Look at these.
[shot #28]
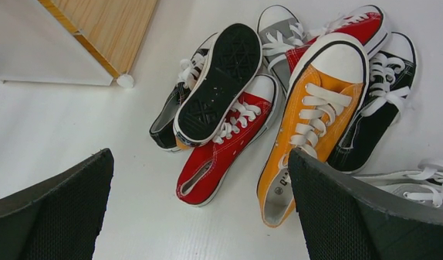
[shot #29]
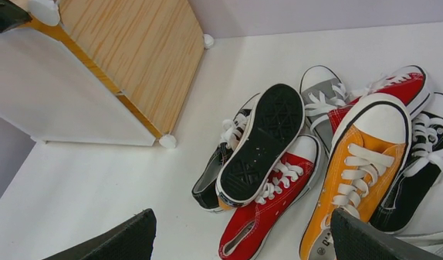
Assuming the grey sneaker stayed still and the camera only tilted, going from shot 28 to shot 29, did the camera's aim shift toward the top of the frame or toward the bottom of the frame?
toward the top of the frame
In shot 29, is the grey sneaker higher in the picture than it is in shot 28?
no
